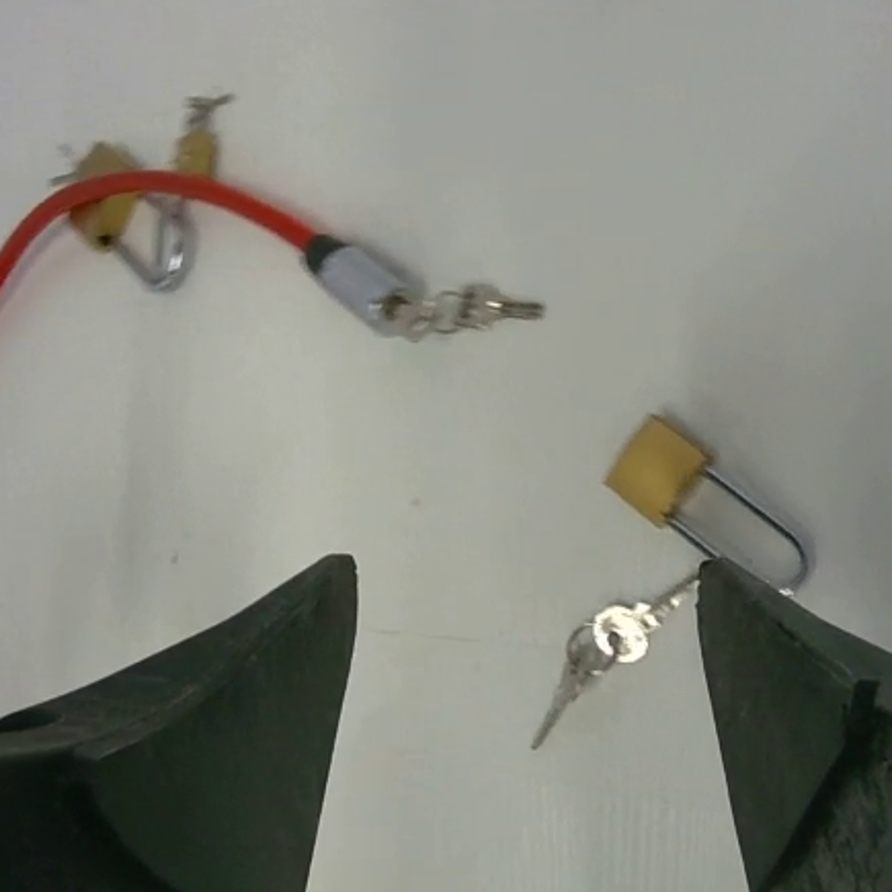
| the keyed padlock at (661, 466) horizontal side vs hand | right |
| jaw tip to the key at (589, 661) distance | 148 mm |
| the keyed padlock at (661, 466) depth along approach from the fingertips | 93 mm |
